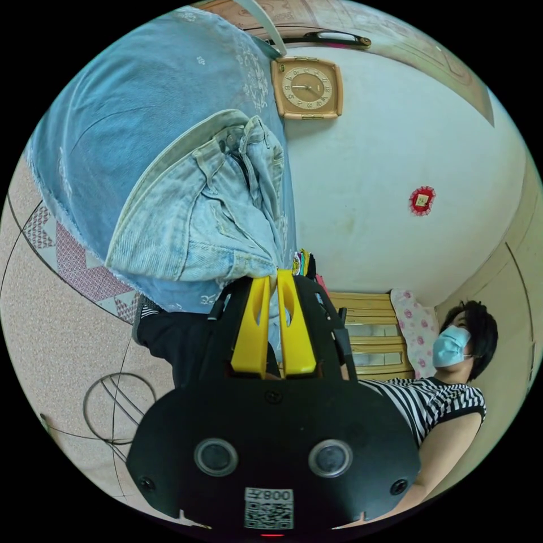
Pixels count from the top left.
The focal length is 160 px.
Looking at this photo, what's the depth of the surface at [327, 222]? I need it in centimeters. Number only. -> 147.1
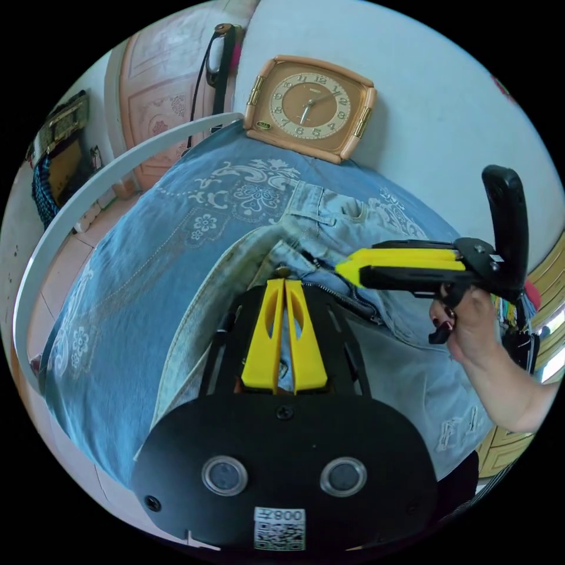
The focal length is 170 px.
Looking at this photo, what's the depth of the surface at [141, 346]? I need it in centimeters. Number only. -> 15.6
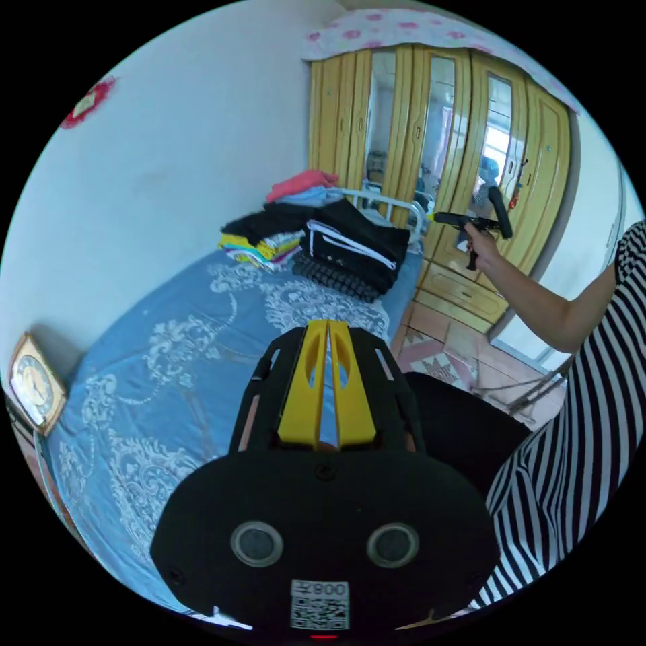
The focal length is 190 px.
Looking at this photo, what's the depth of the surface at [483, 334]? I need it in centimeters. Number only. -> 149.7
